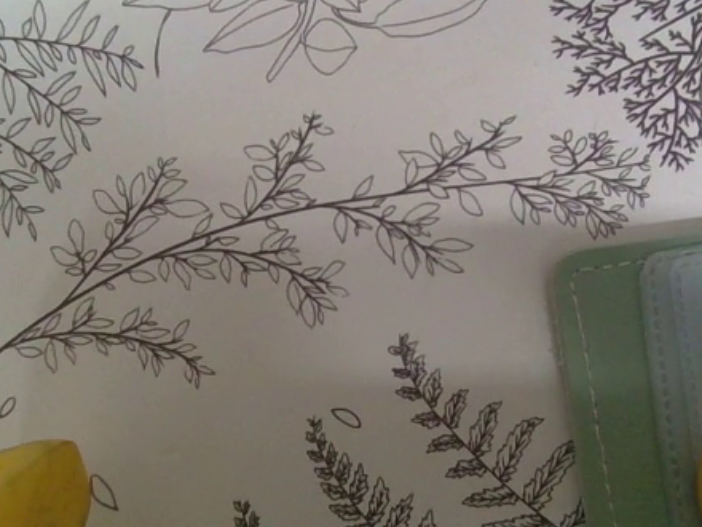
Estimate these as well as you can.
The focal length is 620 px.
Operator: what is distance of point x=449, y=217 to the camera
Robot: roughly 0.103 meters
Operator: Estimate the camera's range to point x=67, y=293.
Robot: roughly 0.109 meters
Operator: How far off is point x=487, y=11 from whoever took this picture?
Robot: roughly 0.103 meters
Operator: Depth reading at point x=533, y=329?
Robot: roughly 0.100 meters
